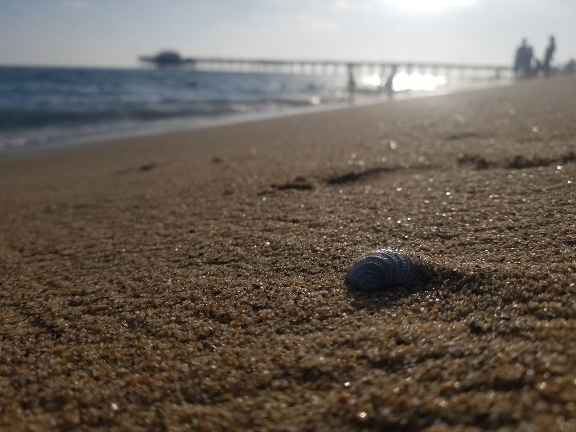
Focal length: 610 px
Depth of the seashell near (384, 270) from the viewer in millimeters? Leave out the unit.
213
